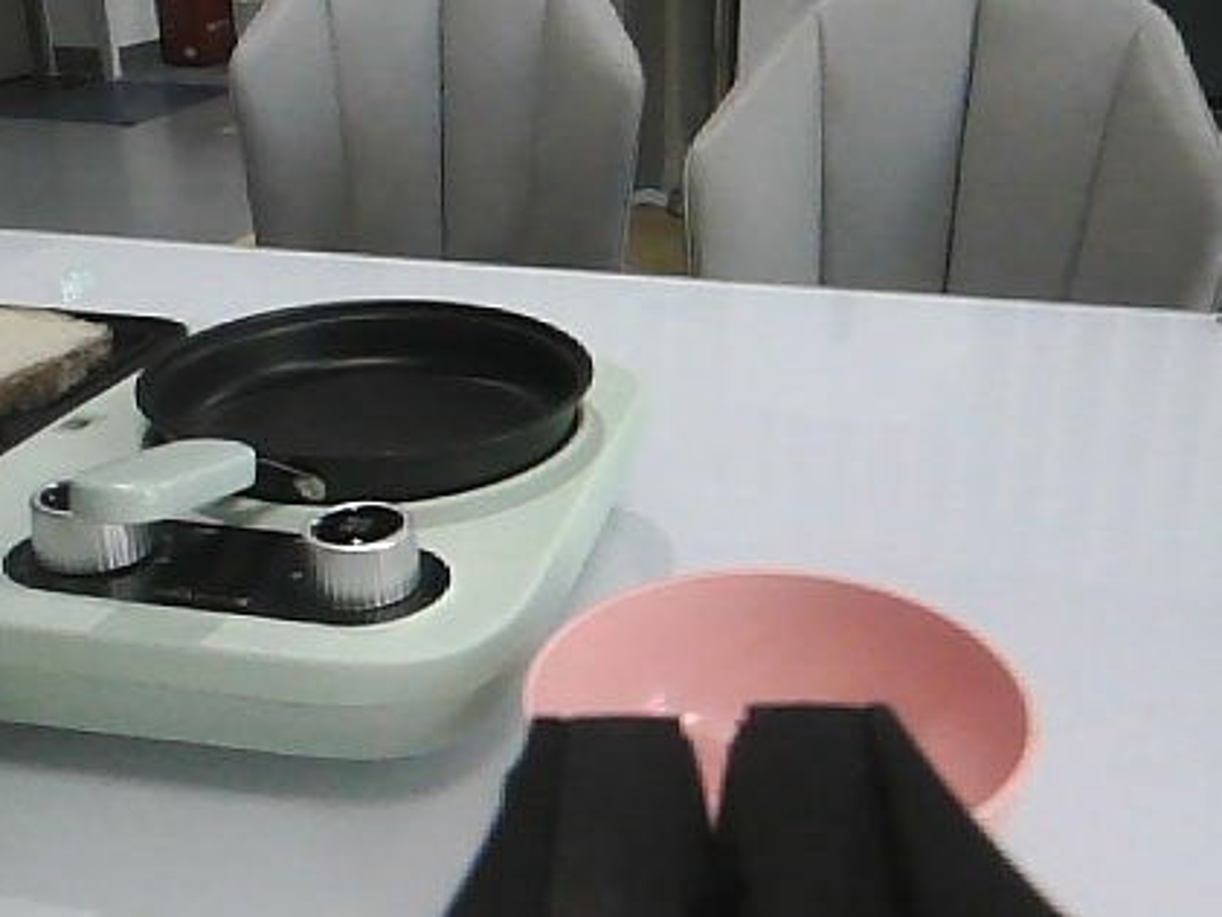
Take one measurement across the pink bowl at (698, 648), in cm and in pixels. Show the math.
Real span ≈ 13.1 cm
Edges: (529, 677), (1028, 699)
Span in the image = √((1028 − 529)² + (699 − 677)²) = 499 px
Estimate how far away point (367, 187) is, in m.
1.79
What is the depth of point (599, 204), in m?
1.74
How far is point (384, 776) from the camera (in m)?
0.43
